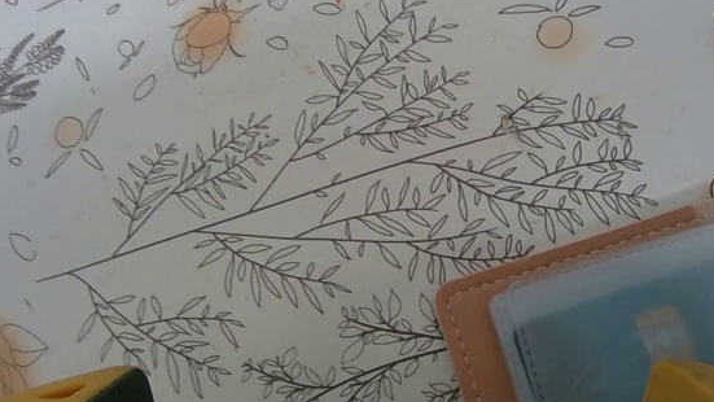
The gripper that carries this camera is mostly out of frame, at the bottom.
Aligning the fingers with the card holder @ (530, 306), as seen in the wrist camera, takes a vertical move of 0.2 in up.
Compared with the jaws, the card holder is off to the right.
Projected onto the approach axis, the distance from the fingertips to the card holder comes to 0.7 in.
